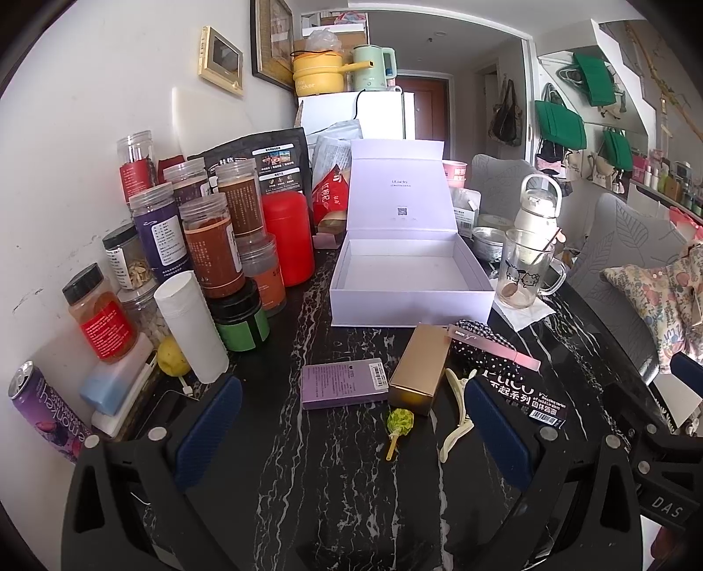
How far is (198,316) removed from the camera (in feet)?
0.84

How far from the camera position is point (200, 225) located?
25.4 cm

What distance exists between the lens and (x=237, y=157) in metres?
0.42

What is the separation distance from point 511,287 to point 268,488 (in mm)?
404

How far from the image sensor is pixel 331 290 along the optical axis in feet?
1.12

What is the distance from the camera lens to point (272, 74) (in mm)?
701

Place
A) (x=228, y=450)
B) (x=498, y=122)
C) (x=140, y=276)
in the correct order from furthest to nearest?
(x=498, y=122) → (x=140, y=276) → (x=228, y=450)

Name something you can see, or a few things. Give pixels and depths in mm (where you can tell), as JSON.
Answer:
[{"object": "purple can", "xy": [41, 411]}, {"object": "yellow pot", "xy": [317, 75], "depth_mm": 836}, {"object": "white box lid", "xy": [399, 182], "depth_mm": 553}]

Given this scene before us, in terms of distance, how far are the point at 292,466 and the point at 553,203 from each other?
60.0 cm

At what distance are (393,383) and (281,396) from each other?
0.408 ft

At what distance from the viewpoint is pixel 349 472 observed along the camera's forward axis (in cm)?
20.1

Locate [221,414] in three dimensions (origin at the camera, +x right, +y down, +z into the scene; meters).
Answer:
(-0.047, 0.043, 0.084)

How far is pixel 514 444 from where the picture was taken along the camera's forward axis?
0.06 metres

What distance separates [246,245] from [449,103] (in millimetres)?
3982

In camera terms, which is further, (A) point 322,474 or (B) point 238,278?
(B) point 238,278

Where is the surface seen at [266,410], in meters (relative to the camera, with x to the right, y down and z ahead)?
(-0.088, 0.120, 0.259)

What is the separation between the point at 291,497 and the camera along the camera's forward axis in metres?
0.18

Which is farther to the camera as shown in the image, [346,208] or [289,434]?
[346,208]
